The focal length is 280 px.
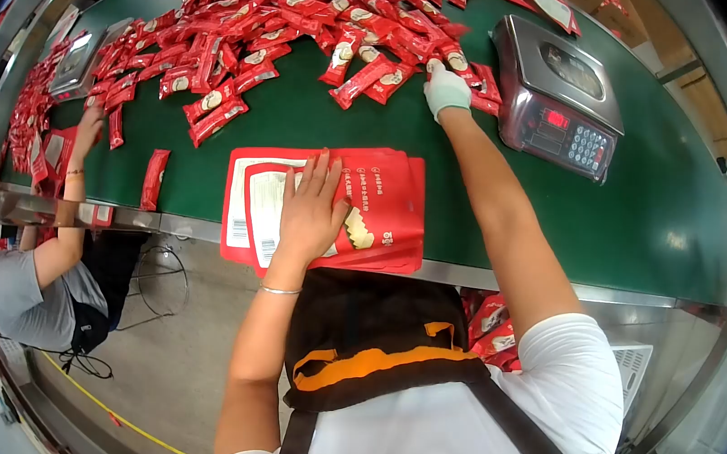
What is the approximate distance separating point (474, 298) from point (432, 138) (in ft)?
1.359

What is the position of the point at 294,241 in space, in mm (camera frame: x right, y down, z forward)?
(-97, 20, 385)

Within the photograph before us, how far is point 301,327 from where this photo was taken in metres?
0.532

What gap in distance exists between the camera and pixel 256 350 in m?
0.334

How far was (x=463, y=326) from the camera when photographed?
538 mm

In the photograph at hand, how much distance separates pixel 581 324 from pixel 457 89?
1.378ft

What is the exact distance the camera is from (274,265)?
0.378m

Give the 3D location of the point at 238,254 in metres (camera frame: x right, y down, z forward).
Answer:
(-0.223, 0.047, 0.460)

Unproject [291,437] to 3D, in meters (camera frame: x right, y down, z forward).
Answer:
(-0.068, 0.199, 0.201)

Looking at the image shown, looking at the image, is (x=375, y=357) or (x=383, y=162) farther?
(x=383, y=162)

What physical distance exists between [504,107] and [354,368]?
0.535 meters

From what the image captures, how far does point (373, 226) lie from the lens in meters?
0.415

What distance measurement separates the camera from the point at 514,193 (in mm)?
316

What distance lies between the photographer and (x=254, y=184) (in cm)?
44.6

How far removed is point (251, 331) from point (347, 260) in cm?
19.1

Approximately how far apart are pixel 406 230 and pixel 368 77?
0.993ft

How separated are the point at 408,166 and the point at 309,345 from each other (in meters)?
0.386

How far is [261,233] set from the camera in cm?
44.4

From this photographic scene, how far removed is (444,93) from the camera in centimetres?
43.7

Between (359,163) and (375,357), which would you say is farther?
(359,163)
